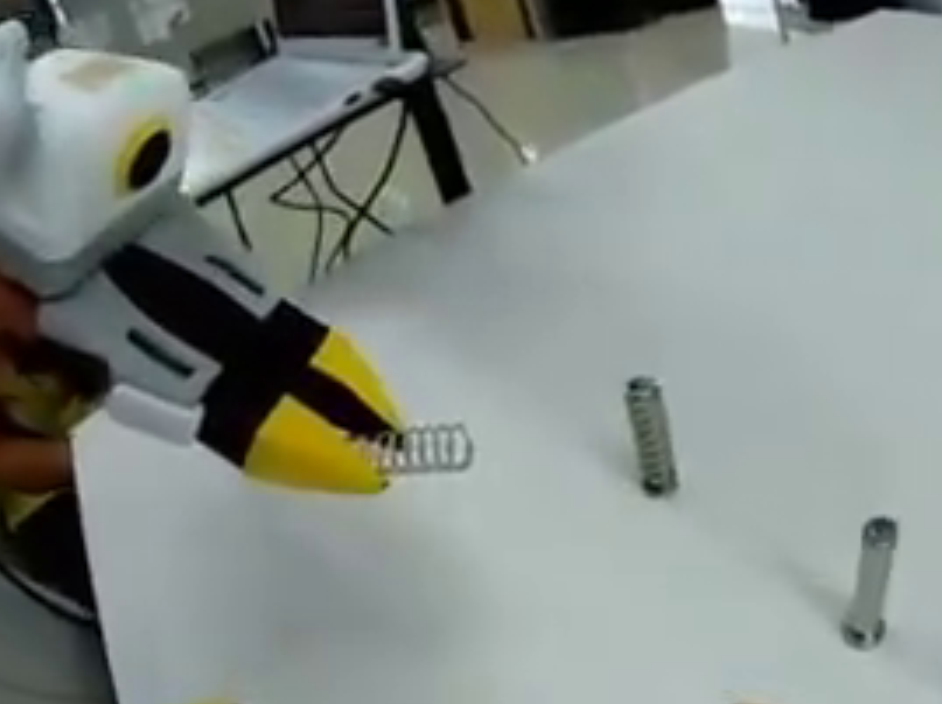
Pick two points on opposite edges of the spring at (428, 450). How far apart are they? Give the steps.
True size: about 3.9 cm
Opposite edges: (365, 450), (474, 450)
Size in the image = 474 - 365 = 109 px
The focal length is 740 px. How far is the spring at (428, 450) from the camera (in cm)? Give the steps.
Depth = focal length * true size / size in the image = 740 * 3.9 / 109 = 26.5 cm
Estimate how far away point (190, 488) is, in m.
0.437
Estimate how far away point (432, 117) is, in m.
0.743
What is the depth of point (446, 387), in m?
0.441
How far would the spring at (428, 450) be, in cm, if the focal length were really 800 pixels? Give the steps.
Depth = focal length * true size / size in the image = 800 * 3.9 / 109 = 28.6 cm
